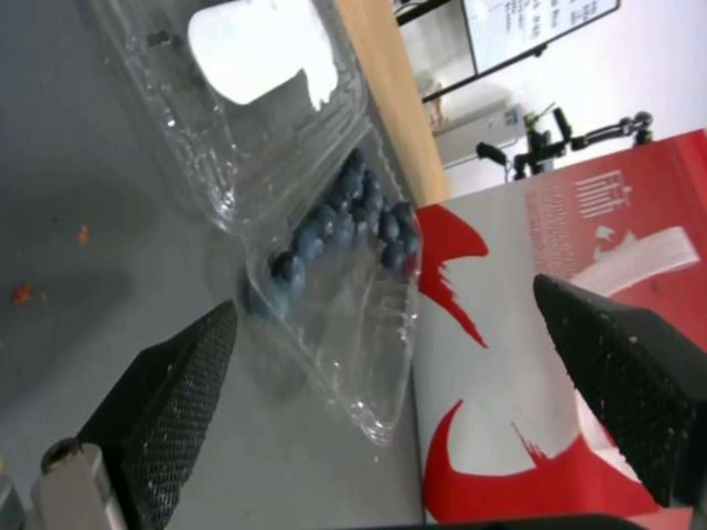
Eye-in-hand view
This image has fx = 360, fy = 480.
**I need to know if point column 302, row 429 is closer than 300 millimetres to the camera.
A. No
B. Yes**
B

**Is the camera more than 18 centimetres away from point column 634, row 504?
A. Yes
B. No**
A

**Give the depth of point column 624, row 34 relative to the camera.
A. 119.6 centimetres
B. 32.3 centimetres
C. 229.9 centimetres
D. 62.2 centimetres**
C

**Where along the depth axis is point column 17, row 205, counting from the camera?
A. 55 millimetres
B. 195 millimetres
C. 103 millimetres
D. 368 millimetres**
C

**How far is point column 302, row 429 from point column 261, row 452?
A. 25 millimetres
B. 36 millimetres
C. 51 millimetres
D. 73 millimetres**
B

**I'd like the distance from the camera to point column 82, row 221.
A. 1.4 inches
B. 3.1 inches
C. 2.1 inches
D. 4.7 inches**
D

